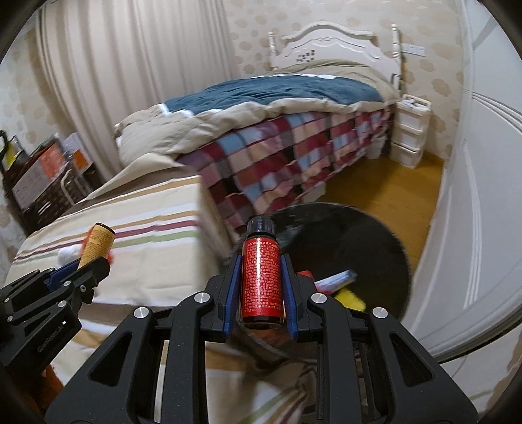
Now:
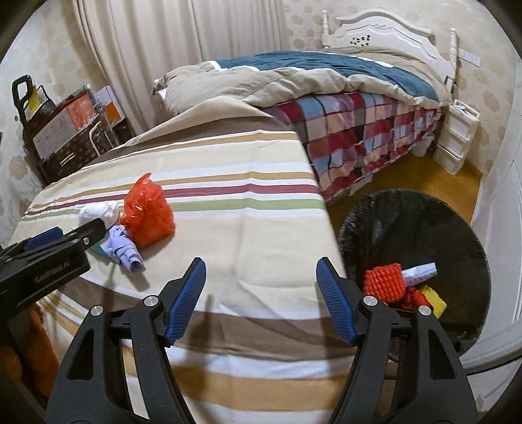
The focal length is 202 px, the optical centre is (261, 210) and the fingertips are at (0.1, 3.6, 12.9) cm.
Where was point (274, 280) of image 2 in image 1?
[156, 285]
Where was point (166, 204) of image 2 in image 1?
[110, 244]
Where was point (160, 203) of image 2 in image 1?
[105, 243]
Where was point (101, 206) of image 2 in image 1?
[70, 248]
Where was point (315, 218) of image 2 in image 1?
[187, 243]
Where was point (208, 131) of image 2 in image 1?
[140, 184]
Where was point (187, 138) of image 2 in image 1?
[126, 191]
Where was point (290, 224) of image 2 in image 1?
[171, 249]
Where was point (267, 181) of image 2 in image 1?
[165, 221]
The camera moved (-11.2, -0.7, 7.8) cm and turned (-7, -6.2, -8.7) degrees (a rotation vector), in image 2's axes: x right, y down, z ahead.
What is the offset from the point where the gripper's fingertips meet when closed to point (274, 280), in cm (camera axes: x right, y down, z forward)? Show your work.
In image 1: (156, 285)
Lens distortion: too large to triangulate
Depth by eye ≈ 13.0 cm
Right of the camera ≈ 0.8 cm
Down from the camera ≈ 4.7 cm
Offset = (right, down, depth) − fingertips = (0.8, 4.7, 13.0) − (0.1, 3.6, 12.9) = (0.7, 1.1, 0.1) cm
Would closing now pinch that exact spot? maybe
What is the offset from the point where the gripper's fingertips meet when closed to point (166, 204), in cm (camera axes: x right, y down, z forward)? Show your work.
In image 1: (110, 244)
Lens distortion: too large to triangulate
Depth by eye ≈ 16.1 cm
Right of the camera ≈ -8.3 cm
Down from the camera ≈ -0.5 cm
Offset = (right, down, depth) − fingertips = (-8.3, -0.5, 16.1) − (0.1, 3.6, 12.9) = (-8.4, -4.1, 3.2) cm
Would closing now pinch that exact spot? no
